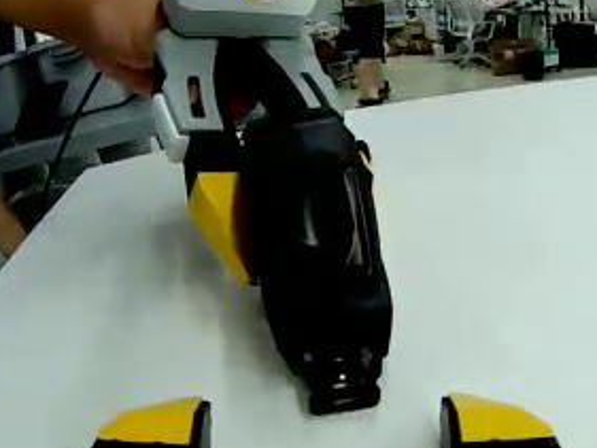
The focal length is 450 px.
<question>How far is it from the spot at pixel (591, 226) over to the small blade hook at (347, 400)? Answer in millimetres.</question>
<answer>171mm</answer>
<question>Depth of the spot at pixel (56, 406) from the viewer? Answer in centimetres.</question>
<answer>15.9cm</answer>
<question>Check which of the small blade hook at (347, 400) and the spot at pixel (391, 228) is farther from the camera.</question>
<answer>the spot at pixel (391, 228)</answer>
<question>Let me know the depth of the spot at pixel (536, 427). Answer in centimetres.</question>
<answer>8.2cm</answer>
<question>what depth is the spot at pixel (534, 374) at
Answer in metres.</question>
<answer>0.138m</answer>
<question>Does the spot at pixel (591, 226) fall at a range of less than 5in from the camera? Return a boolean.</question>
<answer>false</answer>
